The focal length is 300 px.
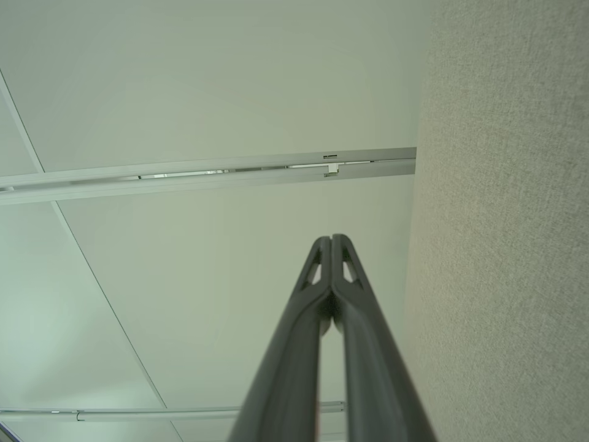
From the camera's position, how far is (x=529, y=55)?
0.517 ft

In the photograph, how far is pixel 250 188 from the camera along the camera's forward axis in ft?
2.411

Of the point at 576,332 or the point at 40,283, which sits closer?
the point at 576,332

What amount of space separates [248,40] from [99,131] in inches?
15.12

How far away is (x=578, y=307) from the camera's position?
0.455ft

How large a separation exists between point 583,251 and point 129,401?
1.366 m

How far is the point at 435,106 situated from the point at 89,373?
1278mm

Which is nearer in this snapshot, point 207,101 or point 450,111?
point 450,111

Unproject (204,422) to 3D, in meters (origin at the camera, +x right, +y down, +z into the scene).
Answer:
(-0.334, 0.757, 1.159)

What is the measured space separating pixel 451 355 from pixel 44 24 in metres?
0.883

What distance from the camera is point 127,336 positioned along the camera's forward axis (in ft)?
3.166

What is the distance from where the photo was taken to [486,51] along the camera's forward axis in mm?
197

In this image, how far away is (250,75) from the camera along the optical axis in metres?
0.625

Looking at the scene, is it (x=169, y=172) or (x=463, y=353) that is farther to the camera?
(x=169, y=172)

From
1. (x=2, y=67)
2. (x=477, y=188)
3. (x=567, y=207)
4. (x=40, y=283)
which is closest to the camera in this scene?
(x=567, y=207)

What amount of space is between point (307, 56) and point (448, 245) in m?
0.493

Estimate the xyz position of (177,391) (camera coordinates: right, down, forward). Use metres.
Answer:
(-0.406, 0.595, 1.086)

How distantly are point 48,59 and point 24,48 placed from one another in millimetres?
50

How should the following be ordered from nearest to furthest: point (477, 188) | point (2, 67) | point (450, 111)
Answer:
point (477, 188) → point (450, 111) → point (2, 67)

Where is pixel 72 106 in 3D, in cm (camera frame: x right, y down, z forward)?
(-46.7, -24.2, 66.8)

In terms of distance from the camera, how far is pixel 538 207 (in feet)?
0.526

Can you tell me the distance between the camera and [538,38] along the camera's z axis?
150 mm

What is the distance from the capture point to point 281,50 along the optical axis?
0.600 meters
